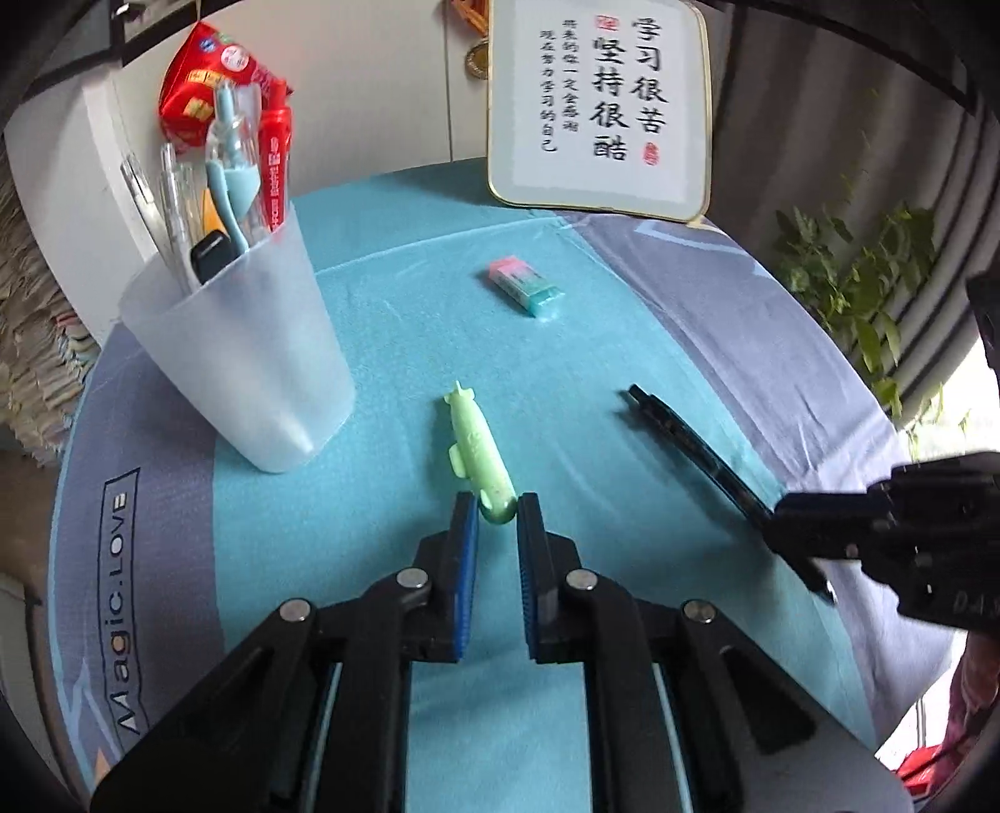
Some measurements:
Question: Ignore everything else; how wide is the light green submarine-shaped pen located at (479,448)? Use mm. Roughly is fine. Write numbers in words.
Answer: Nineteen millimetres.

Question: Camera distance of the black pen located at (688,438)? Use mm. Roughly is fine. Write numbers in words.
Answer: One hundred fifty-two millimetres.

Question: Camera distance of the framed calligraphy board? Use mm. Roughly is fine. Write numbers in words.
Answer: Two hundred thirty-one millimetres.

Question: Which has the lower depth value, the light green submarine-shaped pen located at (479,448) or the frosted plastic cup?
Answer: The frosted plastic cup.

